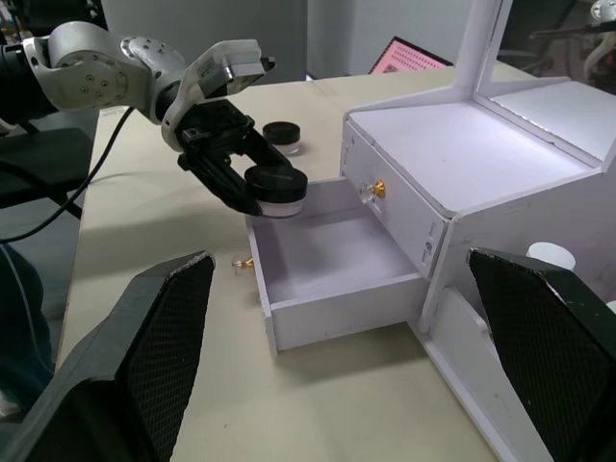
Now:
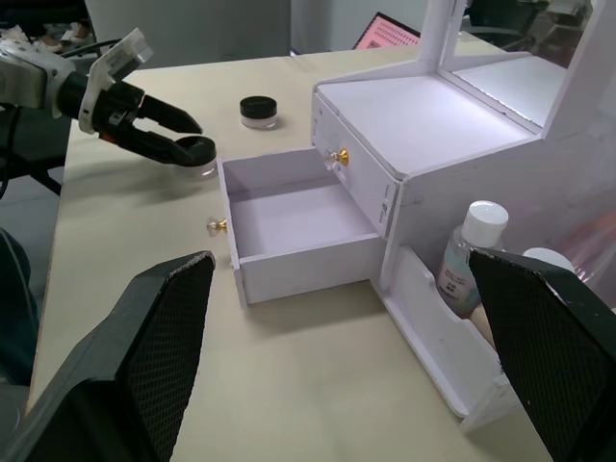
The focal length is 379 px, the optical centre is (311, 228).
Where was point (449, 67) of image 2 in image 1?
[485, 94]
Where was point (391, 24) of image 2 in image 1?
[408, 48]
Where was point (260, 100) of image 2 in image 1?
[283, 126]
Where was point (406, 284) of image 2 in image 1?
[452, 330]
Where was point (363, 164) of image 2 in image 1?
[403, 198]
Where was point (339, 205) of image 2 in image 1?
[370, 238]
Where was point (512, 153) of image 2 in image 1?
[571, 188]
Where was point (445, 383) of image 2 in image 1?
[501, 447]
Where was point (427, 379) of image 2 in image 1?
[479, 439]
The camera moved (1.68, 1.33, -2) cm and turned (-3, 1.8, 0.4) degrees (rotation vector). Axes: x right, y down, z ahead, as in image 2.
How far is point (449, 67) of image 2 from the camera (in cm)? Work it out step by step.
Match in image 1: (485, 94)
Lens distortion: small
Corrected for the turn = (485, 94) rotated by (3, -1.8, -0.4) degrees = (473, 72)
Parallax in x = 473 - 449 = 24 px
Pixels from centre = 473 - 311 = 162 px
Depth = (focal length * move right - pixels from centre * move ahead) / parallax = (379 * 1.68 - 162 * (-2)) / 24 = (636.72 - (-324)) / 24 = 960.72 / 24 = 40.0 cm
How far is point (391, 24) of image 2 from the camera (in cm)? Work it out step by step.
Match in image 1: (408, 48)
Lens distortion: small
Corrected for the turn = (408, 48) rotated by (3, -1.8, -0.4) degrees = (396, 24)
Parallax in x = 396 - 391 = 5 px, too small to triangulate
Depth by eye ~ 122.1 cm
